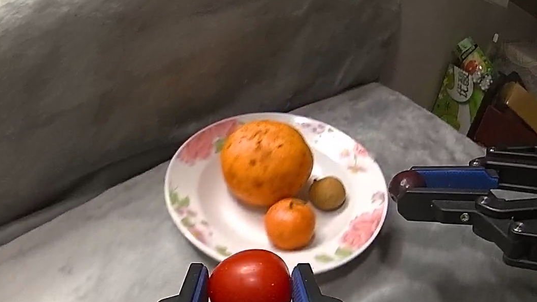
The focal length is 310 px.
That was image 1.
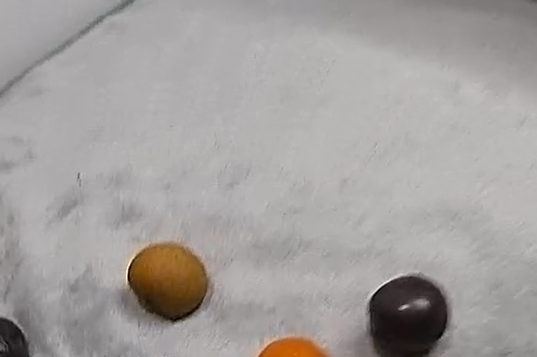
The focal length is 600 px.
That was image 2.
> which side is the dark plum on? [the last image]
left
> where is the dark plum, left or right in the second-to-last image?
right
